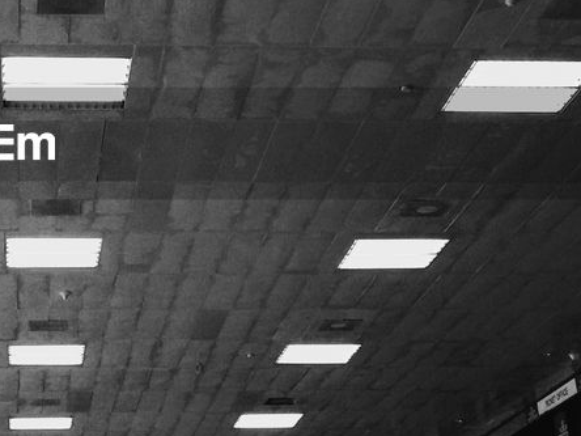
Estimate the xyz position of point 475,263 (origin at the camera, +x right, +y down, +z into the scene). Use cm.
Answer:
(256, 63, 1844)

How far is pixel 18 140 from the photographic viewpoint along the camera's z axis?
13.5 meters

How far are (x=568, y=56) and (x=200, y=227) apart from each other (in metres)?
5.32

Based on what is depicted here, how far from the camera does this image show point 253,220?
16.2 metres

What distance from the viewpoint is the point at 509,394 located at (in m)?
26.0

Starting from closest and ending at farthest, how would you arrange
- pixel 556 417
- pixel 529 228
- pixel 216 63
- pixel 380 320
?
1. pixel 216 63
2. pixel 529 228
3. pixel 380 320
4. pixel 556 417

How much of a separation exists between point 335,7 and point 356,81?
1.49m

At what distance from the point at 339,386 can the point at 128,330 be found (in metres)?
5.46

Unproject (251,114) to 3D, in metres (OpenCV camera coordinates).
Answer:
(-0.41, -1.08, 13.37)

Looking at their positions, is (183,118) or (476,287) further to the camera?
(476,287)

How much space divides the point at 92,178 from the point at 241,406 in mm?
11439

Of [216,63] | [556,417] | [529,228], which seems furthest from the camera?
[556,417]

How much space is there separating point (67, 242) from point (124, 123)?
12.0 ft

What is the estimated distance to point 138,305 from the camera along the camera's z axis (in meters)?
19.0

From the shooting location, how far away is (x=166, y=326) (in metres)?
20.1

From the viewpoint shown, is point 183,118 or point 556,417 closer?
point 183,118

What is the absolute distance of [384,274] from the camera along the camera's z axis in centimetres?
1855

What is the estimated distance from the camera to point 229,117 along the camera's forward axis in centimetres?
1338

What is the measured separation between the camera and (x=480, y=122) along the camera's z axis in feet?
46.4

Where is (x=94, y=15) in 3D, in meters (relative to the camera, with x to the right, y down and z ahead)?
(-1.75, -1.82, 11.27)

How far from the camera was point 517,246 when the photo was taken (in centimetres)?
1796

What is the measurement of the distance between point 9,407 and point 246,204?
10644 mm

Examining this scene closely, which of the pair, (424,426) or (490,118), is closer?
(490,118)
